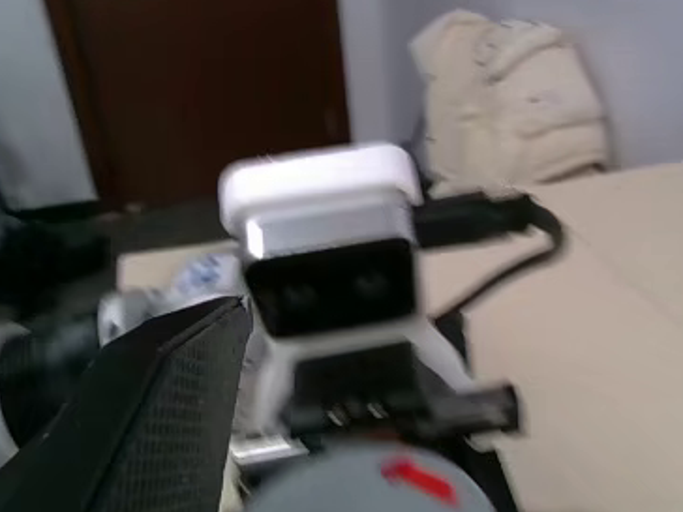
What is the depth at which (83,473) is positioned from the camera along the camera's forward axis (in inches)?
2.54

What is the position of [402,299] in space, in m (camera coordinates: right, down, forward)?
(0.016, 0.011, 0.198)

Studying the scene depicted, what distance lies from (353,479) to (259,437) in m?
0.059

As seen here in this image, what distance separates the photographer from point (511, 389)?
20.7 centimetres

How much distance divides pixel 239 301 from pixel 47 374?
21.8 cm

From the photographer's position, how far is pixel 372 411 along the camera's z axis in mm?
196

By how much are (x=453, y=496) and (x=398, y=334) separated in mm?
73

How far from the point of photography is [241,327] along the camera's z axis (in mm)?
103

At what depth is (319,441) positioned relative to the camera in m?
0.192

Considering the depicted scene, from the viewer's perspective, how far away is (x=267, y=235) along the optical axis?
7.01 inches

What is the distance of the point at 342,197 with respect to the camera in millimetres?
182

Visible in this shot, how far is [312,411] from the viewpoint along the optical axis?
19.6cm

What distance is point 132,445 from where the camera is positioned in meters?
0.068

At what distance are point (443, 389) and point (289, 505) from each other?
0.073 m

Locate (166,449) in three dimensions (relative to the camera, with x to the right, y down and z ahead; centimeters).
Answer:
(-1.7, 1.9, 7.5)

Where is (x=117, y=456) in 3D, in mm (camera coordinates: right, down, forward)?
(-19, 17, 66)
